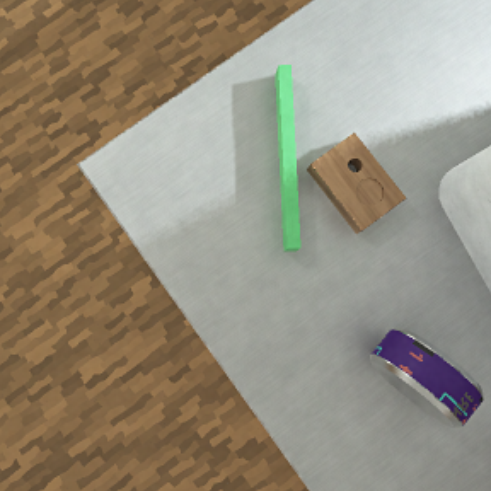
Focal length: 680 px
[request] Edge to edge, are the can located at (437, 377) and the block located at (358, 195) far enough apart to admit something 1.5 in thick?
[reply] Yes
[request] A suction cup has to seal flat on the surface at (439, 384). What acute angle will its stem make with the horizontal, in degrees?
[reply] 88°
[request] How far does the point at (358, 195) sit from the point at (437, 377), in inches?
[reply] 6.5 in
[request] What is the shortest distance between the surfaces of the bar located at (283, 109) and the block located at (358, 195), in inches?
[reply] 0.5 in
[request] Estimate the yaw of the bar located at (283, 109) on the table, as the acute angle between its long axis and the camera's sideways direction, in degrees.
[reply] 88°
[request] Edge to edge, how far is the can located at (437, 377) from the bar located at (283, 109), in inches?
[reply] 3.8 in
